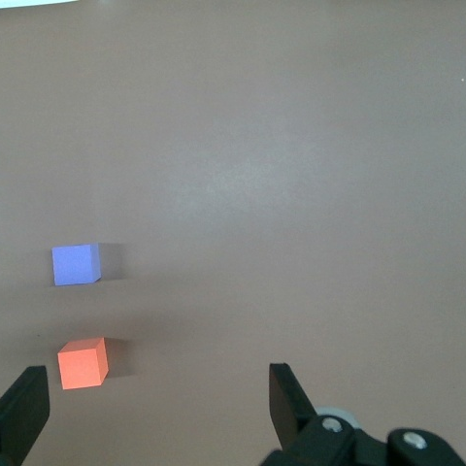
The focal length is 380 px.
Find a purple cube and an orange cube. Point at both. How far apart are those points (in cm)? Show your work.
Purple cube: at (77, 263), depth ≈ 58.0 cm
Orange cube: at (84, 363), depth ≈ 59.2 cm
Difference in the image plane ≈ 15.9 cm
Depth difference = 59.2 - 58.0 = 1.2 cm
Total distance = √(difference in the image plane² + depth difference²) = √(15.9² + 1.2²) = 15.9 cm
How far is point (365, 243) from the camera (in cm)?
64.1
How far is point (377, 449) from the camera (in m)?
0.10
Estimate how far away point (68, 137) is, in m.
0.63
